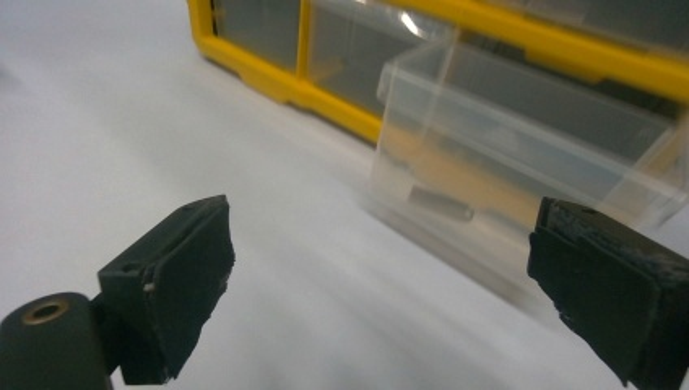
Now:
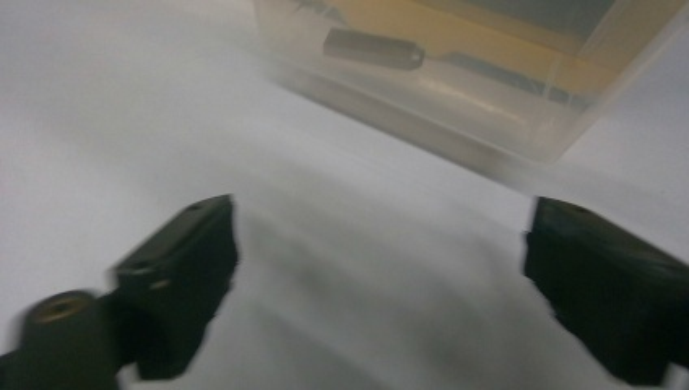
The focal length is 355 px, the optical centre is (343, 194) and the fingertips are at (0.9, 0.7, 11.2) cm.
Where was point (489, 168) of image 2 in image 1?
[514, 298]
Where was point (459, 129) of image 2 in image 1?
[494, 267]
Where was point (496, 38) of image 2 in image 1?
[525, 210]
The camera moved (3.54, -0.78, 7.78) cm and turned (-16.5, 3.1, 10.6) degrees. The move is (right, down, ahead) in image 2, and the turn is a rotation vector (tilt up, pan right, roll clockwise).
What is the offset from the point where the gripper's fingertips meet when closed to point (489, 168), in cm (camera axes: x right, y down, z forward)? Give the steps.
Same point in image 1: (514, 298)
Lens distortion: small
With the camera's turn undone = (514, 298) rotated by (16.5, -3.1, -10.6) degrees = (493, 163)
Shift in y = 163 − 168 = -5 px, too small to triangulate
Depth ≈ 14.4 cm
Right of the camera = (x − centre x) × depth / focal length = (489 − 343) × 14.4 / 355 = 5.9 cm
Down from the camera = (y − centre y) × depth / focal length = (168 − 194) × 14.4 / 355 = -1.1 cm
Offset = (right, down, depth) − fingertips = (5.9, -1.1, 14.4) − (0.9, 0.7, 11.2) = (5.0, -1.8, 3.2) cm
Between the fingers? no
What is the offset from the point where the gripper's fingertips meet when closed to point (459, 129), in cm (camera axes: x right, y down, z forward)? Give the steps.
Same point in image 1: (494, 267)
Lens distortion: small, but there's too little parallax to triangulate reliably
Depth ≈ 15.4 cm
Right of the camera = (x − centre x) × depth / focal length = (459 − 343) × 15.4 / 355 = 5.0 cm
Down from the camera = (y − centre y) × depth / focal length = (129 − 194) × 15.4 / 355 = -2.8 cm
Offset = (right, down, depth) − fingertips = (5.0, -2.8, 15.4) − (0.9, 0.7, 11.2) = (4.1, -3.5, 4.2) cm
Between the fingers? no
